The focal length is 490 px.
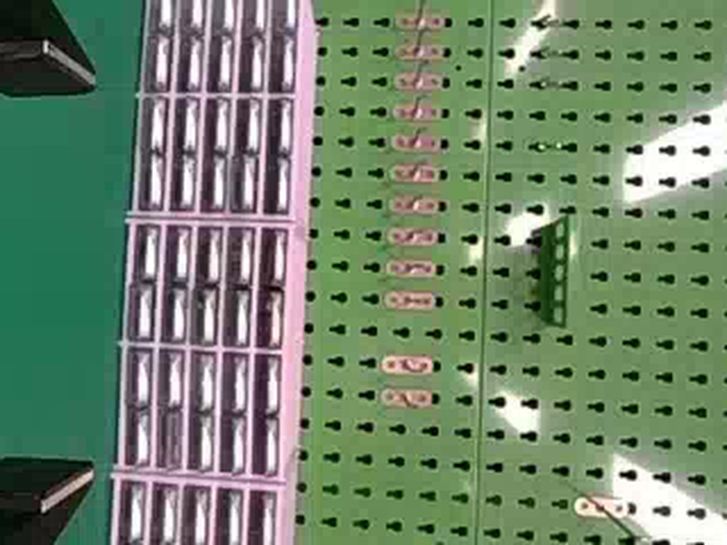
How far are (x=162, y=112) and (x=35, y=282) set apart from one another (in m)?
0.280

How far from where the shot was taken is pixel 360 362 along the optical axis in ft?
2.483

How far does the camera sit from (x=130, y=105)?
61.8cm

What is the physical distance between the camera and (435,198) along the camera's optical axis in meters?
0.772

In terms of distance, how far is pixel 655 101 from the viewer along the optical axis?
0.778 metres

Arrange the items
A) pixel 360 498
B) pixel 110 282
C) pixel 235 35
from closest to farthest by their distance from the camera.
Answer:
pixel 110 282
pixel 235 35
pixel 360 498

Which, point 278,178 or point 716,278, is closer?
point 278,178

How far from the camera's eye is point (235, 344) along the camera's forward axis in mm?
613

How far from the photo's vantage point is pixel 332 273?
30.19 inches

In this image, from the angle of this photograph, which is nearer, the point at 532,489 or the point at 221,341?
the point at 221,341

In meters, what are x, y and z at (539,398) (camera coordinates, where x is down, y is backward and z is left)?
(0.190, -0.751, -0.263)

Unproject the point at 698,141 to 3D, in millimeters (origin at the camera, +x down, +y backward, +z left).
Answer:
(-199, -774, -508)

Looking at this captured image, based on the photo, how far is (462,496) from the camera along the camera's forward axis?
0.747 meters

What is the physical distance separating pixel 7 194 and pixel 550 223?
0.695 m

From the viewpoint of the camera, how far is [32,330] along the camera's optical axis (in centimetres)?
46.0

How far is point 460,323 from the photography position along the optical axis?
76.1 cm

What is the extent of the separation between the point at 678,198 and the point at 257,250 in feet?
2.084

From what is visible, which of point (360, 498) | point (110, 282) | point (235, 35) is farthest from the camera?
point (360, 498)

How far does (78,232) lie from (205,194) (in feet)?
0.531

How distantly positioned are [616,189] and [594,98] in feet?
0.479

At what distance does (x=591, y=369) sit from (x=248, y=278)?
525mm

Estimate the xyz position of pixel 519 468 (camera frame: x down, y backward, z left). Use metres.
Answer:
(0.295, -0.744, -0.231)

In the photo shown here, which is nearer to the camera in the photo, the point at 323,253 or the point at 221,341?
the point at 221,341
